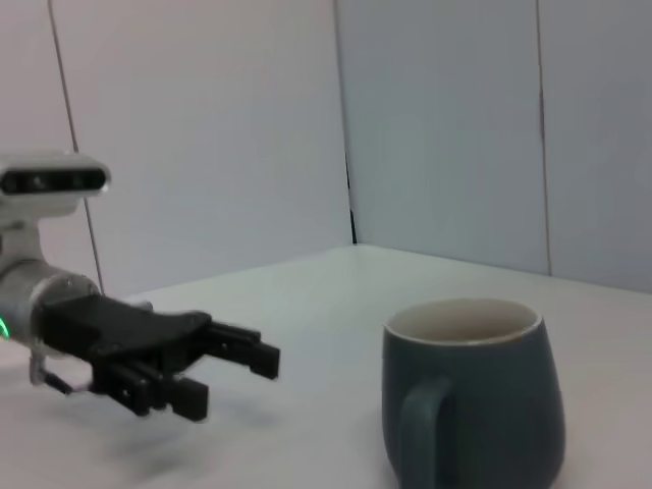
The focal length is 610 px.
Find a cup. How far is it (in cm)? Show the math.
Position in the image: (474, 389)
Edges: (382, 393), (560, 393)
Size in the image = 560 - 382 = 178 px
Real size ≈ 8.9 cm
Depth = focal length * real size / size in the image = 610 * 8.9 / 178 = 30.5 cm
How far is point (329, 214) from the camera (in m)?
1.05
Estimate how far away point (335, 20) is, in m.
1.00
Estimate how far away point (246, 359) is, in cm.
41.9
